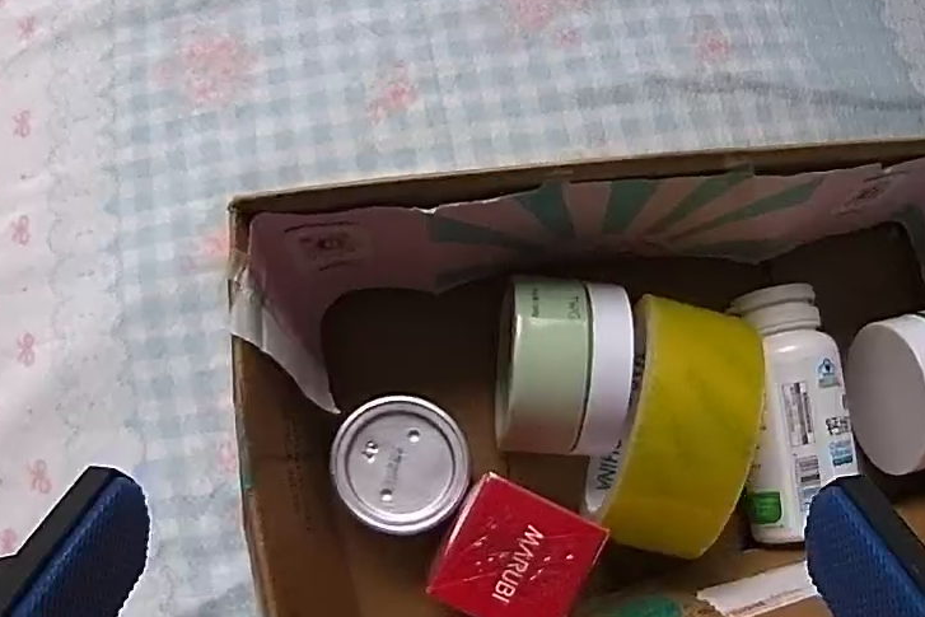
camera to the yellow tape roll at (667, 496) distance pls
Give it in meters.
0.25 meters.
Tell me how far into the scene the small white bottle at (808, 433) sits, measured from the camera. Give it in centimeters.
29 centimeters.
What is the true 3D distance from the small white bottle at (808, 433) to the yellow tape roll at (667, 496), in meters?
0.08 meters.
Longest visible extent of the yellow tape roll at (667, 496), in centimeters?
9 centimeters.
